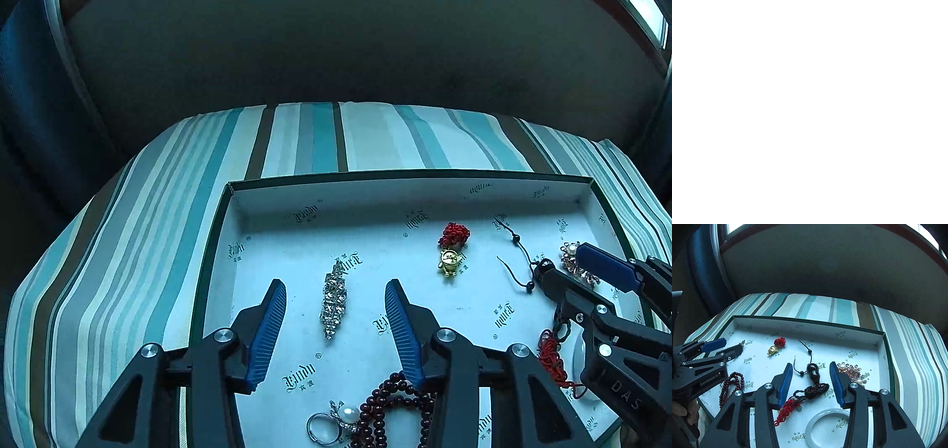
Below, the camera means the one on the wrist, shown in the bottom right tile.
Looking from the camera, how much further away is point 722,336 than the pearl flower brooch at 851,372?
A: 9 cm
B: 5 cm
B

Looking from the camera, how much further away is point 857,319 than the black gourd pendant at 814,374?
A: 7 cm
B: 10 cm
B

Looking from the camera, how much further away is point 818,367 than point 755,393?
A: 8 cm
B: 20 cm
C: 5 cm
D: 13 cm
A

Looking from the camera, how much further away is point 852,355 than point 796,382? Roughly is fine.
2 cm

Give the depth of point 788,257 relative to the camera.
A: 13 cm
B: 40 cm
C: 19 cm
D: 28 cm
B

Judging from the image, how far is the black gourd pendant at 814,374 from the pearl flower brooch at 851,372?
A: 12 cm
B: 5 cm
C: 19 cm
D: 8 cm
B

